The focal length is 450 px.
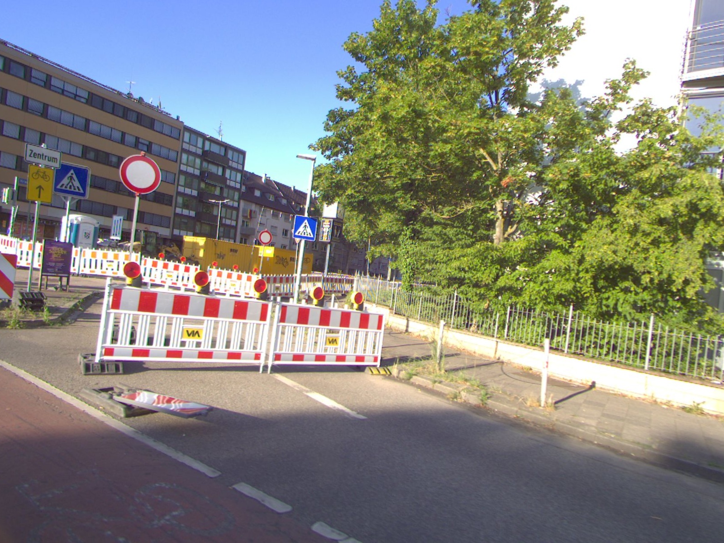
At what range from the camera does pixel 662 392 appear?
7.39 m

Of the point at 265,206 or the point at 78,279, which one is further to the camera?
the point at 265,206

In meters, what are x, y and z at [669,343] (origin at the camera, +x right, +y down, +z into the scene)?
(5.55, 1.25, 8.00)

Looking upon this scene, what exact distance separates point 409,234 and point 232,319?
34.3ft

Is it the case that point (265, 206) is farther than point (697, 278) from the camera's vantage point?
Yes

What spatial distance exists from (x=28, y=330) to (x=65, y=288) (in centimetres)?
710

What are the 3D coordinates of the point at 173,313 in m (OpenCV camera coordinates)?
(-2.45, 0.53, 5.80)

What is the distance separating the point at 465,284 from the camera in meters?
12.5

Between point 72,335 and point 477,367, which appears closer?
point 72,335

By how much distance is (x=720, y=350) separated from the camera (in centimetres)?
893

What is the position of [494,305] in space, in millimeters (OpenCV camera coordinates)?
(2952, 732, 9892)

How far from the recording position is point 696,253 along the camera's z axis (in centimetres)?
759

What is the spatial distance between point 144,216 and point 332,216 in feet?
126

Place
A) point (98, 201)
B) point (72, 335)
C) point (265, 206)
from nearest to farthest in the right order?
point (72, 335) < point (98, 201) < point (265, 206)

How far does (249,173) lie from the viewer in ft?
261

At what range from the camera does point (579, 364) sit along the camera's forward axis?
8.35 meters

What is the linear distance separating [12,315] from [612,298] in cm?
1066

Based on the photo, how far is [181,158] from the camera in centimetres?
6043

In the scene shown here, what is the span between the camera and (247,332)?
1037 cm

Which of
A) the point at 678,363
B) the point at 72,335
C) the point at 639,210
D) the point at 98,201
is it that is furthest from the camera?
the point at 98,201

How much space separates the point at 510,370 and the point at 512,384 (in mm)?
1215

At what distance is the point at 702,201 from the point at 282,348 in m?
7.75

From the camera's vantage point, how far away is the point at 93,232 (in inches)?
808
